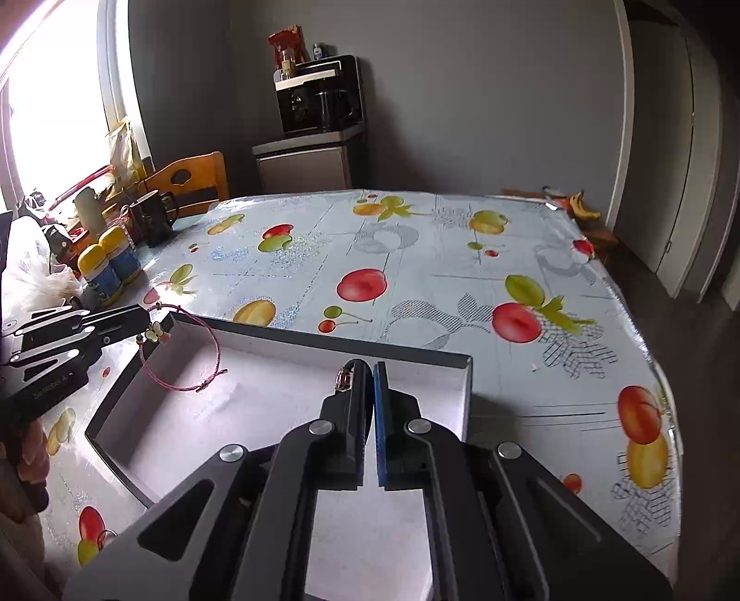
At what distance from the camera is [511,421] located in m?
0.175

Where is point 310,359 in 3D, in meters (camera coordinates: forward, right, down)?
(0.224, -0.046, 0.045)

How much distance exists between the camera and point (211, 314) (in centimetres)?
30.8

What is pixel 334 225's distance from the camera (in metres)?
0.433

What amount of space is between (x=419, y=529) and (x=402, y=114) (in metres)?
1.366

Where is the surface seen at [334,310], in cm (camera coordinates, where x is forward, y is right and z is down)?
(28.8, -3.3, 0.7)

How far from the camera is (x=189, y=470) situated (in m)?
0.162

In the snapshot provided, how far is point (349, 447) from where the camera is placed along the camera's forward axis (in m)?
0.074

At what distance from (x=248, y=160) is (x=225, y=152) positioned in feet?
0.664

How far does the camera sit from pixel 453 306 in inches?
10.71

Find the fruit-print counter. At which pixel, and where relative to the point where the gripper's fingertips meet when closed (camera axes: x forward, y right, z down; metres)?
(416, 259), offset (0.209, 0.059, -0.089)

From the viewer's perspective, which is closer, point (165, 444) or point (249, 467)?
point (249, 467)

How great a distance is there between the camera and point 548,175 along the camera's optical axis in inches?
41.25

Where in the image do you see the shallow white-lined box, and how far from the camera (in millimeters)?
(296, 370), 230 millimeters

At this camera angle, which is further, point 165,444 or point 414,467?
point 165,444

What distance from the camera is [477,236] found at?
369 mm

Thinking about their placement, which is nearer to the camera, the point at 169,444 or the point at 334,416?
the point at 334,416

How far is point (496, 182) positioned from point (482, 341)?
1.218 meters

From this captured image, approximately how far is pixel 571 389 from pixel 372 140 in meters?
1.314
